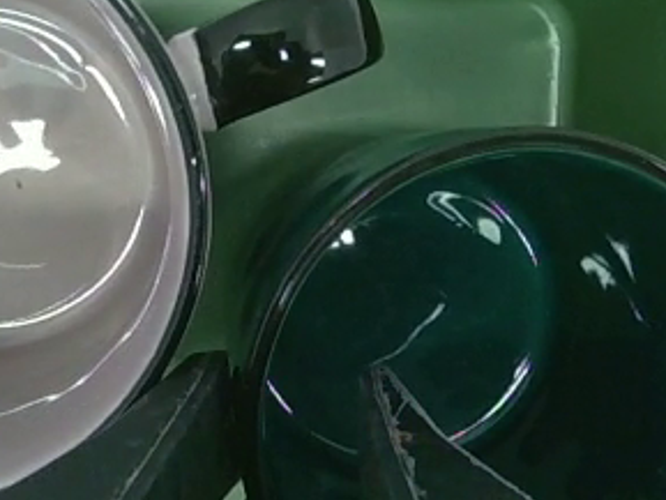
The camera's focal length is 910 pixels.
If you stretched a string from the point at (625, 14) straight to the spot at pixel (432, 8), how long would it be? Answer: About 4.5 cm.
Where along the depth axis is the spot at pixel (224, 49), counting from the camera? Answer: 13.6 cm or so.
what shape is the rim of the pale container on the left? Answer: round
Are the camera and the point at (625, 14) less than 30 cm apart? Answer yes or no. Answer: Yes
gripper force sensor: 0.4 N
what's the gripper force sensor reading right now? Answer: 0.4 N
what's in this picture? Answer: a close-up of a pale container with a black handle and a dark green round container on a green surface, with gripper jaws at the bottom.
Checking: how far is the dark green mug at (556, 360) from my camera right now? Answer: Roughly 19.7 cm.
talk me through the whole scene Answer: two round, shiny containers sit close together on a green surface, one pale inside with a dark rim and a black handle, the other dark green. the dark gripper jaws come in from the bottom, with one jaw tip over the dark green container.
